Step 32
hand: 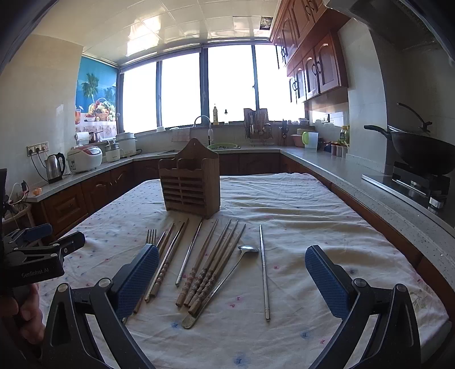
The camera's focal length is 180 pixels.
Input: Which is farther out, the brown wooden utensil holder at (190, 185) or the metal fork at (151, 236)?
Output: The brown wooden utensil holder
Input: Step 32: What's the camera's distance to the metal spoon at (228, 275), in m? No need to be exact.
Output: 0.23 m
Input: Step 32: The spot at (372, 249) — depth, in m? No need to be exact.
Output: 0.23 m
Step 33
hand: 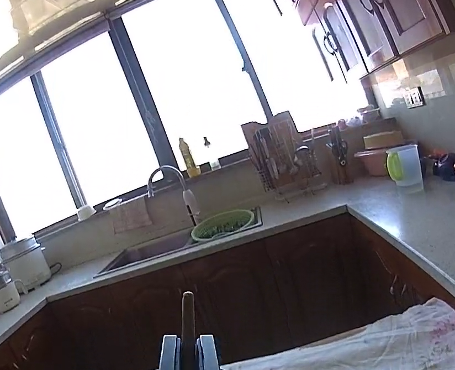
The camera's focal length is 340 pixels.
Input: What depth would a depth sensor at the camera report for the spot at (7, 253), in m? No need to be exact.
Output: 1.65 m
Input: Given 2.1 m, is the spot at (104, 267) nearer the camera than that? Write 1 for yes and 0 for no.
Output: 1
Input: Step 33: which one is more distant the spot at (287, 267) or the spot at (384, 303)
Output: The spot at (287, 267)
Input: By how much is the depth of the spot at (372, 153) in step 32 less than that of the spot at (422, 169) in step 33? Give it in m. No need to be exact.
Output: 0.66 m
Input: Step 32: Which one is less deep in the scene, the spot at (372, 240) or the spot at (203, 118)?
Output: The spot at (372, 240)
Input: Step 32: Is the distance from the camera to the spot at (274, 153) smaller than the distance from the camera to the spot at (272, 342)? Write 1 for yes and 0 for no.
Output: 0
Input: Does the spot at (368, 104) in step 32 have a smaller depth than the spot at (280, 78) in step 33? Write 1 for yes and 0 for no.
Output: 1
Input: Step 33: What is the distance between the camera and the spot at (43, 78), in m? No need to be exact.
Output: 2.07 m
